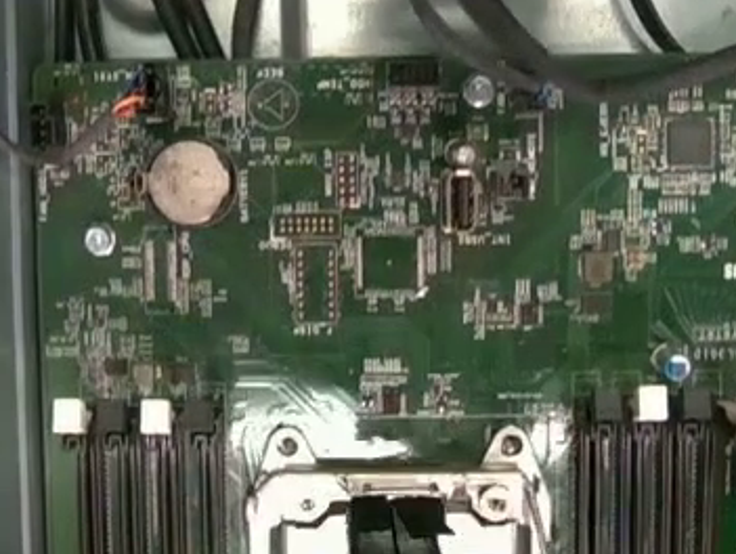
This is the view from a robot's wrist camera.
How far back from the lens is the green board seen at <388, 269>? Measure in centimetres. Answer: 20.8
Camera-to-round battery seen at <189, 183> range? Measure in centimetres. Answer: 19.9
What is the direct line distance between the round battery seen at <189, 183> and the green board seen at <388, 269>? Measure in centimetres. Answer: 5.3
Estimate how far from the lens the spot at <116, 61> is. Measure in centimetres. Answer: 20.1
Estimate the distance between the camera and the spot at <305, 368>. Measure in centimetres. Answer: 21.0
How far is it from the spot at <305, 368> over to the spot at <217, 210>? Measure in centimetres. Answer: 4.5
What is the distance between the spot at <502, 292> and the spot at <609, 177>, measured point to point? Measure in centimetres. Answer: 3.9
